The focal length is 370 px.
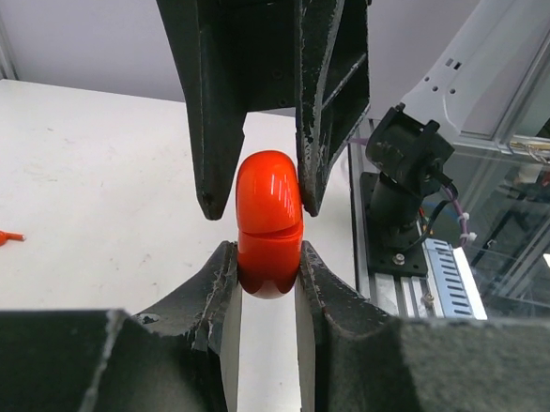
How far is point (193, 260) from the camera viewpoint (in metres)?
0.417

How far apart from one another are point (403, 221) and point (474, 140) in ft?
1.197

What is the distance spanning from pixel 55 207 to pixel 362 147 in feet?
1.587

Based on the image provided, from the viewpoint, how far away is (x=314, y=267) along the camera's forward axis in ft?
0.369

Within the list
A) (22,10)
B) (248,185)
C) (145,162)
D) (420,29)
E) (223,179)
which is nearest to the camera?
(248,185)

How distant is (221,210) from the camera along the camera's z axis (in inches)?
5.48

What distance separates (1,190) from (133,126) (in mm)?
231

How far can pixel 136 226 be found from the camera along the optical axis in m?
0.449

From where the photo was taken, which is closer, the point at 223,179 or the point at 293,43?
the point at 223,179

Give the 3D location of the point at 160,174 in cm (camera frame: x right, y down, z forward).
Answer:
(-16.7, -4.7, 53.5)

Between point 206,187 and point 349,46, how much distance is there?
8.5cm

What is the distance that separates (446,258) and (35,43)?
0.843 m

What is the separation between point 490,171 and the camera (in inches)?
28.49

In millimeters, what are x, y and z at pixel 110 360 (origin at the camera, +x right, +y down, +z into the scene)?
(-17, 16, 38)

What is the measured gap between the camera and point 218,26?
14.8 centimetres

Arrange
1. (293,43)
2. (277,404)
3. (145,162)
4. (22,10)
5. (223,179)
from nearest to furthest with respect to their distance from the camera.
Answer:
1. (223,179)
2. (293,43)
3. (277,404)
4. (145,162)
5. (22,10)

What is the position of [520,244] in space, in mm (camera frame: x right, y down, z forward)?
(547, 86, 821)

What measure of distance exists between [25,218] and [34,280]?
0.349 feet

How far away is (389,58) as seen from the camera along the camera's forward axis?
675 mm

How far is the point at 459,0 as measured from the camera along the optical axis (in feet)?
1.989

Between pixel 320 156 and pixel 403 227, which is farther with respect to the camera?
pixel 403 227

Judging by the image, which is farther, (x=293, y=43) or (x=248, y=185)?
(x=293, y=43)

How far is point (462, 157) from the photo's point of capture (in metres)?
0.710
